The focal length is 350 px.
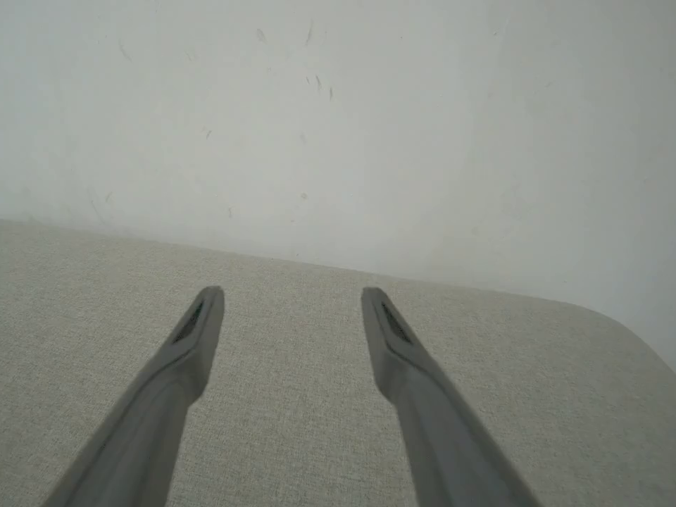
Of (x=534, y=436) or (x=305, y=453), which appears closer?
(x=305, y=453)

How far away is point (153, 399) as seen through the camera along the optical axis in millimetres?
68

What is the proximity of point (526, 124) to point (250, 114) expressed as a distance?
376 mm

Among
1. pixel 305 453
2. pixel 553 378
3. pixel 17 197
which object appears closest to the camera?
pixel 305 453

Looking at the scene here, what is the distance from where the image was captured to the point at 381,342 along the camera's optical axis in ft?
0.291

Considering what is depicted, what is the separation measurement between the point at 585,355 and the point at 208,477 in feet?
1.239

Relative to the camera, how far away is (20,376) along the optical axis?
232 millimetres

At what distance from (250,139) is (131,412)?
50.4 cm

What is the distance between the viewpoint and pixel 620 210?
542mm

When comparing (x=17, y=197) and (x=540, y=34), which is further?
(x=17, y=197)

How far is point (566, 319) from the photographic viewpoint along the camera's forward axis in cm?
44.7

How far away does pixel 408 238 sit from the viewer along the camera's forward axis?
23.06 inches

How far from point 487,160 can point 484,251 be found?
5.87 inches

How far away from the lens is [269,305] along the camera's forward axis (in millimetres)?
359

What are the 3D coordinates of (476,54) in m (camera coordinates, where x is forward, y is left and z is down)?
(0.447, -0.170, -0.246)

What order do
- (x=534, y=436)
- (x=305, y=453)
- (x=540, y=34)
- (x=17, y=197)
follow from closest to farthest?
(x=305, y=453) → (x=534, y=436) → (x=540, y=34) → (x=17, y=197)

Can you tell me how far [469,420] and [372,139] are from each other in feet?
1.579

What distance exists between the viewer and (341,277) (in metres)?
0.440

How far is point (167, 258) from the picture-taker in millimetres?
415

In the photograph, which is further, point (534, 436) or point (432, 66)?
point (432, 66)

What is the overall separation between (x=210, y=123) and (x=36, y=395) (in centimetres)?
41.3

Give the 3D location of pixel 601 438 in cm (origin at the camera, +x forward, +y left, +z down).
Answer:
(28.8, -20.3, 14.4)

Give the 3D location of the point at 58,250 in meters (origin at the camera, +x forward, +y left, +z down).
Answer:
(0.396, 0.352, -0.004)
